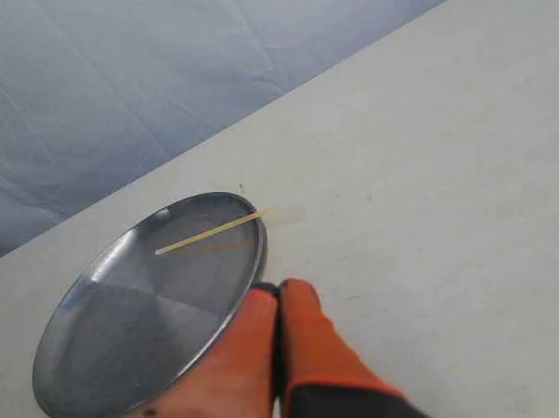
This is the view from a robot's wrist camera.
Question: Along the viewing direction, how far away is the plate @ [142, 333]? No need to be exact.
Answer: 429 millimetres or so.

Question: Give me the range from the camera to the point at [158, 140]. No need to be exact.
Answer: Roughly 817 millimetres from the viewpoint.

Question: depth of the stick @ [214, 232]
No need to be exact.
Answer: About 489 millimetres from the camera.

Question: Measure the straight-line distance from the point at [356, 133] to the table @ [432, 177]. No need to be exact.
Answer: Roughly 131 millimetres in a straight line.

